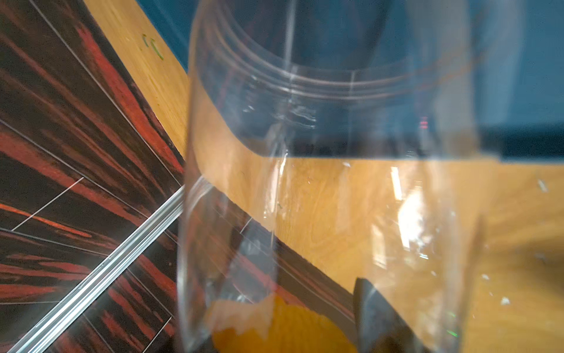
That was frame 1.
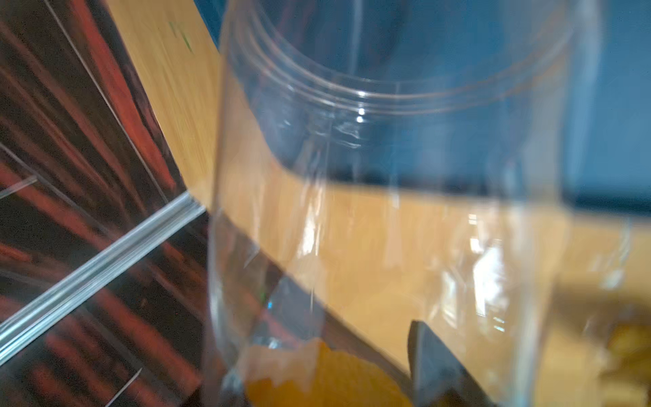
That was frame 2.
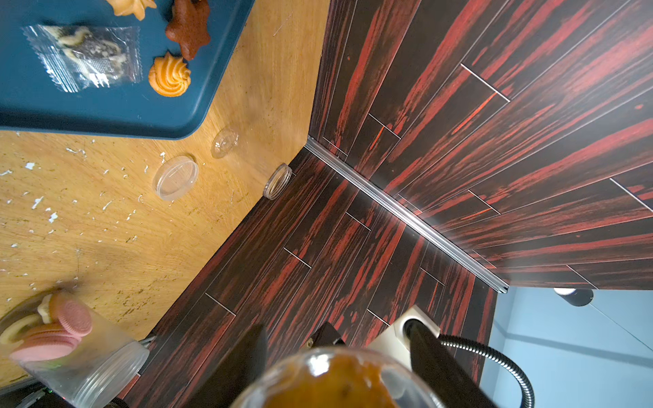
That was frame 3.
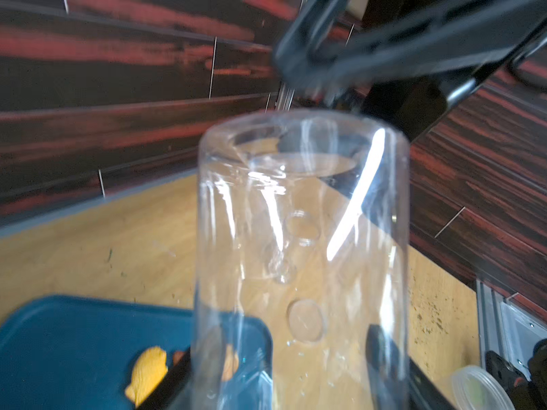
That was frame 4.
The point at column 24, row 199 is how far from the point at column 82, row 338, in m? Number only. 0.233
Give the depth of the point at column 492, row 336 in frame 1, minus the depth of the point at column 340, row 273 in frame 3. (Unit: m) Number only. -0.558
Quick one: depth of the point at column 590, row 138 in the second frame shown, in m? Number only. 0.092
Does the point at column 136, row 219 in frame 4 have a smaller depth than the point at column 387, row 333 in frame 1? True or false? False.
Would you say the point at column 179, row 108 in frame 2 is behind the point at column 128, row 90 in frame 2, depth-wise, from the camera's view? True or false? False.
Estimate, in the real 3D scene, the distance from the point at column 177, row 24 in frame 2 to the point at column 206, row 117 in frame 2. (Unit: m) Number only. 0.078
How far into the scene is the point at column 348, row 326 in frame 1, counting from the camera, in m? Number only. 0.083
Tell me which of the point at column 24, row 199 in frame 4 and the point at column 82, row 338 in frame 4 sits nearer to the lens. point at column 82, row 338 in frame 4
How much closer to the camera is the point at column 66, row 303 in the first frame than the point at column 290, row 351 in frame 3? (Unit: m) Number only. 0.234
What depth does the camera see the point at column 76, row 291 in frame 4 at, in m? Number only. 0.330
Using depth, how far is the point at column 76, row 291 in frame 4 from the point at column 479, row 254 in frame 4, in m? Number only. 0.824
